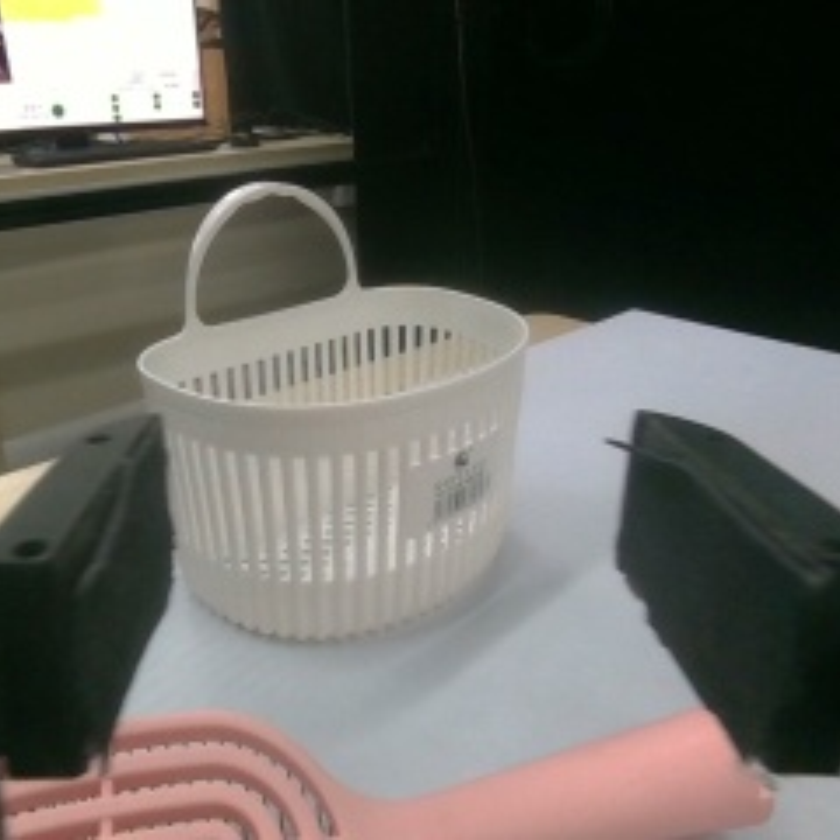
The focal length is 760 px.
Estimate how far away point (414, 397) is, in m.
0.249
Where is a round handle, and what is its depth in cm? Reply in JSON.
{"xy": [257, 190], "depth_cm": 31.4}
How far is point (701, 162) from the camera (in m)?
1.209
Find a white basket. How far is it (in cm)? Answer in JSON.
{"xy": [334, 519], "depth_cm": 25.9}
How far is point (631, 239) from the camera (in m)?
1.346
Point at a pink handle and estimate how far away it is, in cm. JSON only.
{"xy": [652, 782], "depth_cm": 19.1}
